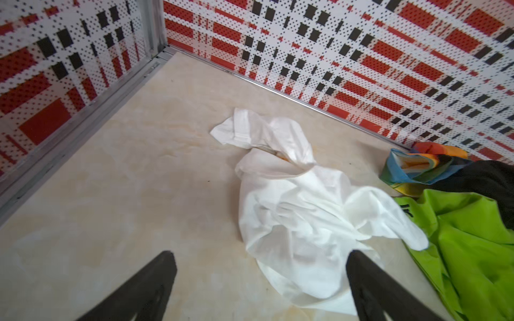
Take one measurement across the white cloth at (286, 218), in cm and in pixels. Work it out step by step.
Physical size ~ 16.5 cm
Opposite edges: (250, 254), (338, 170)
Size in pixels = sqrt((338 - 250)**2 + (254 - 170)**2) = 122 px
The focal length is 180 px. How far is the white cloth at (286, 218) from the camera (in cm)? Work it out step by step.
Depth = focal length * physical size / size in pixels = 180 * 16.5 / 122 = 24.3 cm
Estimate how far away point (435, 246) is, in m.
0.34
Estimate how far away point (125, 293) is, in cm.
6.5
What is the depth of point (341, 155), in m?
0.43
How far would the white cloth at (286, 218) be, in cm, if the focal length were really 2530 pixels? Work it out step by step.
Depth = focal length * physical size / size in pixels = 2530 * 16.5 / 122 = 342.2 cm
